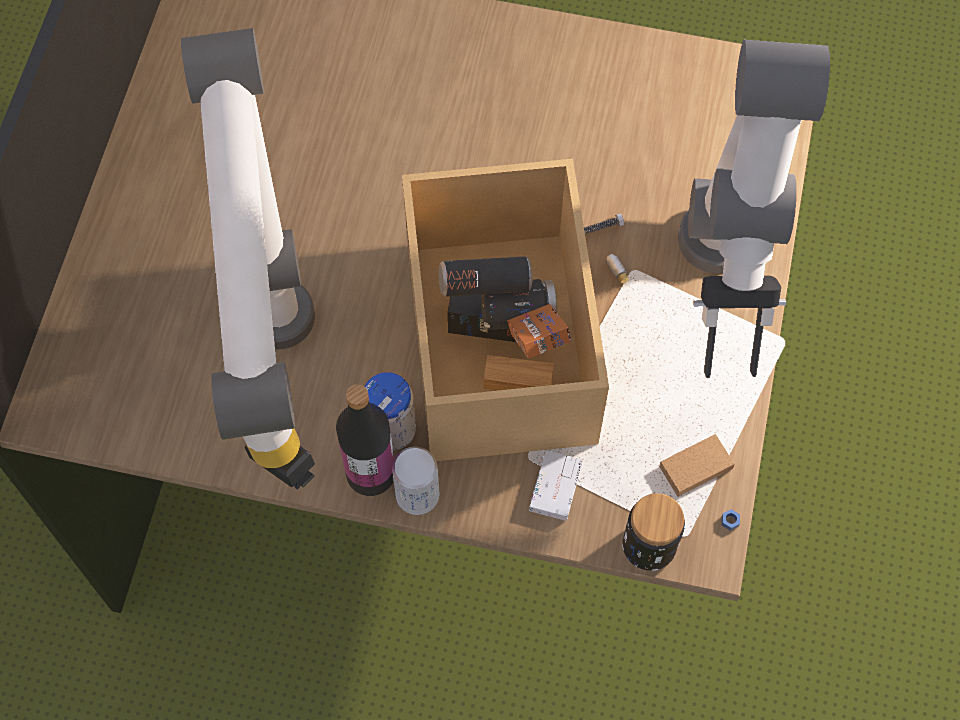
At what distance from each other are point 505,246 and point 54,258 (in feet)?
2.38

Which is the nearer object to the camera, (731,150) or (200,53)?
(200,53)

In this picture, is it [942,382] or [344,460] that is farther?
[942,382]

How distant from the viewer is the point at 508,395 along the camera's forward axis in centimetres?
222.6

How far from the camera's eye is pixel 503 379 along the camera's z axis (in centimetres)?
243.5

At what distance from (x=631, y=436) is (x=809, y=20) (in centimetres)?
186.3

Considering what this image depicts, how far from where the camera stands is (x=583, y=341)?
238.9 centimetres

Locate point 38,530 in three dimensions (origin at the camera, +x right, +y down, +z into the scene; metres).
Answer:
(-0.942, 0.364, 3.366)

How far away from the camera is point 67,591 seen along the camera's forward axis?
10.859 feet

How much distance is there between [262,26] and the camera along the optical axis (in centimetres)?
276.1

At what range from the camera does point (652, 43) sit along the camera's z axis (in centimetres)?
274.7

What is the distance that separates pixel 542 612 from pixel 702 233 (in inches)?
43.95

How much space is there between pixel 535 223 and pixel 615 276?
15.5 centimetres

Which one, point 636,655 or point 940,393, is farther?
point 940,393

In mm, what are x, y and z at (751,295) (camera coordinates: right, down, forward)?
(372, -88, 2163)

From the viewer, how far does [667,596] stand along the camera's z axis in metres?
3.31

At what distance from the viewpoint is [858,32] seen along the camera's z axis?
3.91 meters
